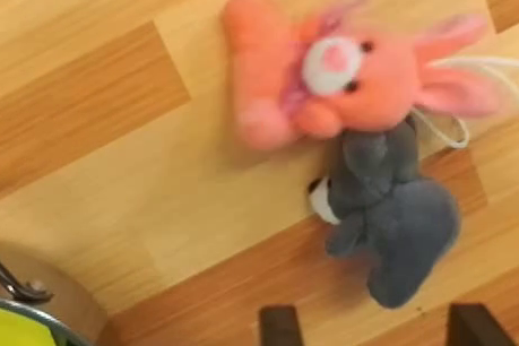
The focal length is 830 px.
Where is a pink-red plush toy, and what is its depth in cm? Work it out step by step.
Position in the image: (329, 76)
Edge pixels: (230, 74), (482, 35)
Size in the image = √((482 − 230)² + (74 − 35)²) = 255 px
Actual size ≈ 9.4 cm
Distance = focal length × actual size ÷ size in the image = 830 × 9.4 ÷ 255 = 30.6 cm
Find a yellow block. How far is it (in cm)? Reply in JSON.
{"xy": [8, 342], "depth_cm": 28.8}
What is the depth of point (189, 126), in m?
0.302
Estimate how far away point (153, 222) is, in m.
0.313
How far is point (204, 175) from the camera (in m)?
0.310
